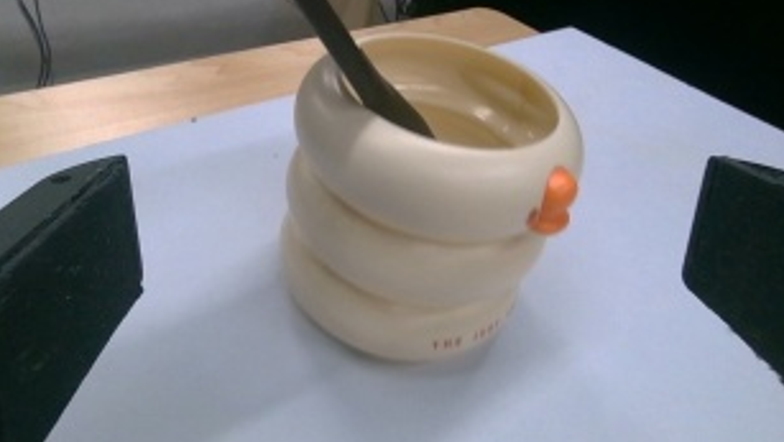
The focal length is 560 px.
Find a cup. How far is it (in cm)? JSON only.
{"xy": [422, 221], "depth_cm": 16.9}
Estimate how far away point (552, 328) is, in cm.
24.5
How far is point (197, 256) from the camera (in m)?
0.245
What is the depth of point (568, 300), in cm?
25.9
